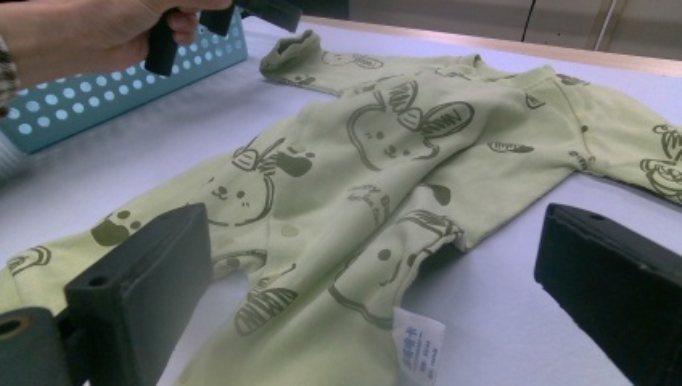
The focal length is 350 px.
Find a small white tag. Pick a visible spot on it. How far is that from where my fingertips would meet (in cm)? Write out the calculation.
Where the fingertips would meet: at (368, 212), depth ≈ 11.2 cm
Small white tag: at (417, 330), depth ≈ 13.3 cm
Forward = object depth − fingertip depth = 13.3 − 11.2 = 2.1 cm
Right of the fingertips ≈ 2.1 cm
Down from the fingertips ≈ 4.7 cm
Distance = √(forward² + right² + down²) = √(2.1² + 2.1² + 4.7²) = 5.6 cm
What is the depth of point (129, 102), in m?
0.37
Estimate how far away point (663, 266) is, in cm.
6.3
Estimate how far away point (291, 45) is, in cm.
40.3
